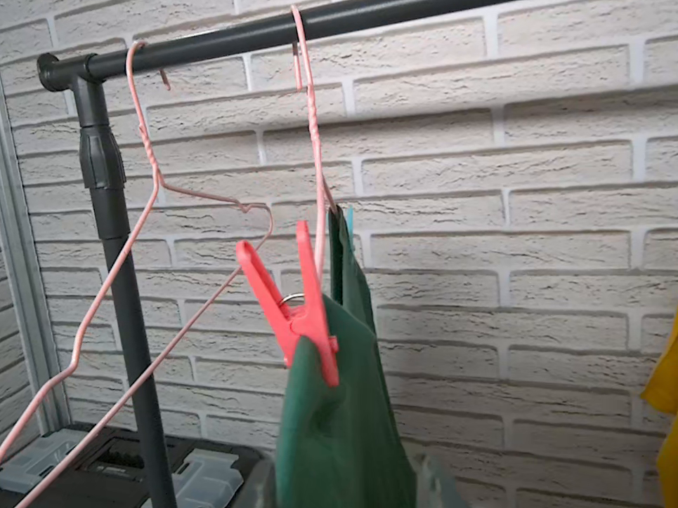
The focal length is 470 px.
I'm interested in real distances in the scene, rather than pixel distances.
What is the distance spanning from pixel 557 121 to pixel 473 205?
0.408 feet

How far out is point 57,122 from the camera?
0.777 m

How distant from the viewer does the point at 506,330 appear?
578 mm

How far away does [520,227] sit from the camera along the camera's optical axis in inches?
21.28

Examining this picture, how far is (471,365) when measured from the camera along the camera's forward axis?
60.2 cm

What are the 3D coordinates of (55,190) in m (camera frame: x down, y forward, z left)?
(-0.104, 0.815, 0.481)

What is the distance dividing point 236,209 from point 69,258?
1.272 feet

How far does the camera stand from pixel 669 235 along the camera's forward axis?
1.635 ft

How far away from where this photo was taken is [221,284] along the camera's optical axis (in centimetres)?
68.7

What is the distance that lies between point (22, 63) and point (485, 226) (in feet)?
2.492

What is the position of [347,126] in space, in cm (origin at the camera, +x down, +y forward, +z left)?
(-14.6, 56.5, -1.0)

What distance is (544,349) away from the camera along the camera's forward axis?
0.571 meters

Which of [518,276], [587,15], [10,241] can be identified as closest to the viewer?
[587,15]

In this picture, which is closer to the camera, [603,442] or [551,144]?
[551,144]

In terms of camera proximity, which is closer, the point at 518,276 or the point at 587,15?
the point at 587,15

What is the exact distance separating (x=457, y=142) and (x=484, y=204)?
7.4cm

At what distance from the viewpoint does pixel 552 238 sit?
0.534 m

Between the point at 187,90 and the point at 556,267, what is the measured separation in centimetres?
50.5

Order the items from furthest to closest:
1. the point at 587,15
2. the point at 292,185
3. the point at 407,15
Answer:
1. the point at 292,185
2. the point at 587,15
3. the point at 407,15

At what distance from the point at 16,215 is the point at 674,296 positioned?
0.985 metres

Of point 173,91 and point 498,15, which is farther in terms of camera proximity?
point 173,91

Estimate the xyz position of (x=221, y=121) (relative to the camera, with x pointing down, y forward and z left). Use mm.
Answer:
(-164, 614, 153)

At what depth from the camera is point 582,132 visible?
0.493 metres
